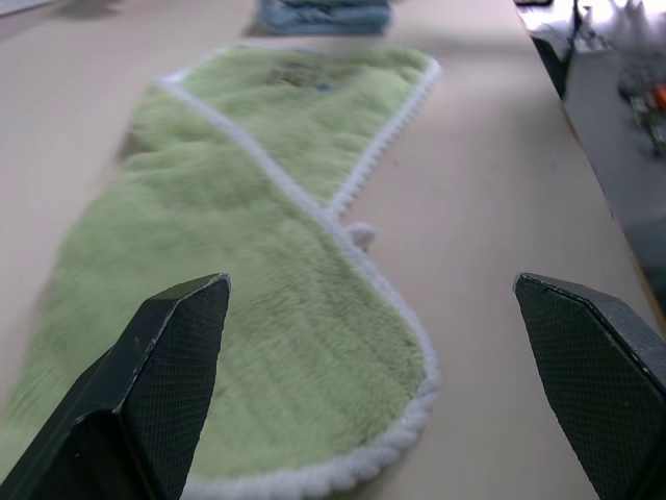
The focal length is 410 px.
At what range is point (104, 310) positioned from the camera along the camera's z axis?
0.574 feet

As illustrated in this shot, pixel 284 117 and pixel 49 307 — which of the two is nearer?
pixel 49 307

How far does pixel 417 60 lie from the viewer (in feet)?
1.15

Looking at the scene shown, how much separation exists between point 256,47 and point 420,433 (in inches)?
15.52

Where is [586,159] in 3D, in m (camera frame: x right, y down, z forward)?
(0.148, -0.056, 0.237)

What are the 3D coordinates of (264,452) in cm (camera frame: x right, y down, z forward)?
(-2.2, 6.4, 13.1)

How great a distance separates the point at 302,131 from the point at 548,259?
174mm

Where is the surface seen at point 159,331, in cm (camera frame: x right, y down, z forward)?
(-2.8, 1.3, 6.7)

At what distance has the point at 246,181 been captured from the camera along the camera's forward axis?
23.6 centimetres

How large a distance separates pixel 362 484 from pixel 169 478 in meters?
0.08

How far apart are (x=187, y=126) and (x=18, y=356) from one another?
17.2 centimetres

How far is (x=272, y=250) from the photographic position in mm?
196

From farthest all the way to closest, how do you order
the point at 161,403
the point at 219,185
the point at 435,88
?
the point at 435,88 > the point at 219,185 > the point at 161,403

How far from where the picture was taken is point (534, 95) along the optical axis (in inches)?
11.67

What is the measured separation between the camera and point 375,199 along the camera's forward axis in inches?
8.67

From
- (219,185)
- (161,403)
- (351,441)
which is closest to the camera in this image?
(161,403)

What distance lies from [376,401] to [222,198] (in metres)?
0.14

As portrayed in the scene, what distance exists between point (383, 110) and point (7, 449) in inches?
10.70

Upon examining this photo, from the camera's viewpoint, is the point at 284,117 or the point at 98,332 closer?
the point at 98,332

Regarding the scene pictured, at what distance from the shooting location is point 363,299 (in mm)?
171

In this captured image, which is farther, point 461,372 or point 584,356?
point 461,372

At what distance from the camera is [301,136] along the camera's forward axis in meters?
0.27

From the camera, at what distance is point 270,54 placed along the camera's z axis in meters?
0.39
